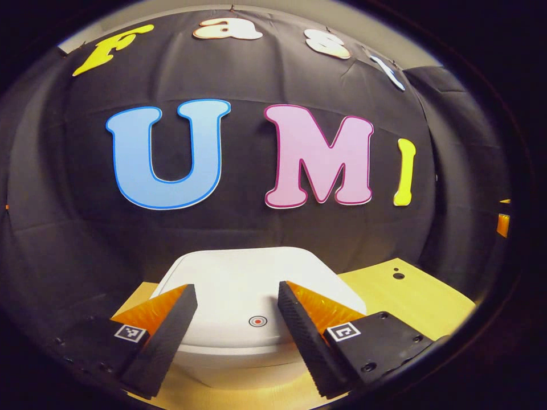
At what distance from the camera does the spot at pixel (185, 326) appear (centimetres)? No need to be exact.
about 9 cm
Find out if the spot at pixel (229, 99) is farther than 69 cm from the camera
no
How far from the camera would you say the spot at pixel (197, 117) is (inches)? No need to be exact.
about 14 in
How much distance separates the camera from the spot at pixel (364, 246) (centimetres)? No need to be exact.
about 63 cm
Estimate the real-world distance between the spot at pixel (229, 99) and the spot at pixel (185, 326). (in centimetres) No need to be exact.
about 49 cm
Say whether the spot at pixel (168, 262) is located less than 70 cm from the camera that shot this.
yes
